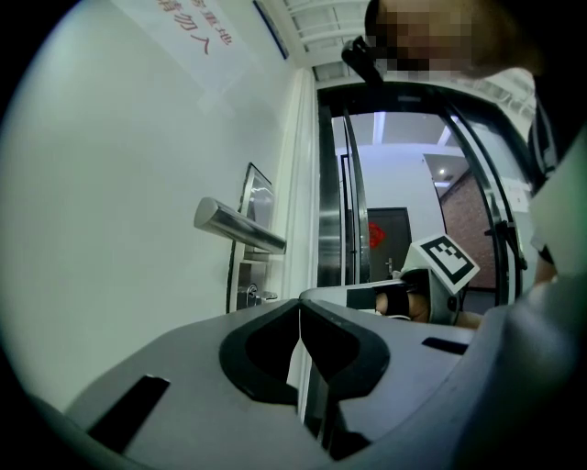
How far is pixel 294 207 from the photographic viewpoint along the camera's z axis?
28.6cm

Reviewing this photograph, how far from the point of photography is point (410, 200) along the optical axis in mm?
3172

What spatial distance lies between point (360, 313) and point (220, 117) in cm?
26.2

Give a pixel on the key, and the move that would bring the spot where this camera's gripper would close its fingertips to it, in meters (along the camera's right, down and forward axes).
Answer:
(252,296), offset (-0.070, 0.040, 0.078)

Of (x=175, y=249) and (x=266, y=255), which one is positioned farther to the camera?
(x=266, y=255)

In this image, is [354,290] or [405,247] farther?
[405,247]

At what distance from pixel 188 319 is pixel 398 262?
470.9 cm

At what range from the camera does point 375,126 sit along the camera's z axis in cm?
283.2

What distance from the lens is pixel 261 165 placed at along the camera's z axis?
23.6cm

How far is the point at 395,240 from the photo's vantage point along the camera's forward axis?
11.775ft

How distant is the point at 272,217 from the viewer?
260mm

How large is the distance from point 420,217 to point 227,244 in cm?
469.3

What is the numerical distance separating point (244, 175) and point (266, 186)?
0.173 feet

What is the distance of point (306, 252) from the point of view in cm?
32.4

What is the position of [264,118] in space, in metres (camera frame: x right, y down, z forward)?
(-0.063, -0.238, 0.235)

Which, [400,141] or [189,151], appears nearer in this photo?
[189,151]

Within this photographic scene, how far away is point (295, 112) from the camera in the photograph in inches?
13.34

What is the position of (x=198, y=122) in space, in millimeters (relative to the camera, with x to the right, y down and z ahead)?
(-111, -128, 114)
